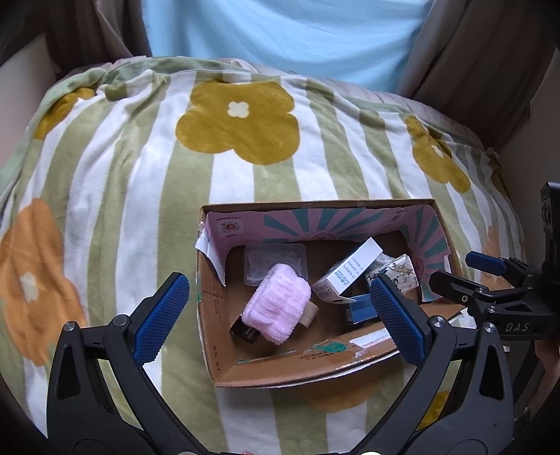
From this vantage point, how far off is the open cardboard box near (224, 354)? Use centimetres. 17.8 cm
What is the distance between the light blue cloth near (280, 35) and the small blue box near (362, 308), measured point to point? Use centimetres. 87.8 cm
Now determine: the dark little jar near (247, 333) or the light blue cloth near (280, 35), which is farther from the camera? The light blue cloth
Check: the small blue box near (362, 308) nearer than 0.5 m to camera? Yes
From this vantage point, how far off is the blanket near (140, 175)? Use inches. 10.9 in
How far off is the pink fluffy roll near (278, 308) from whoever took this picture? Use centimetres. 20.7 cm
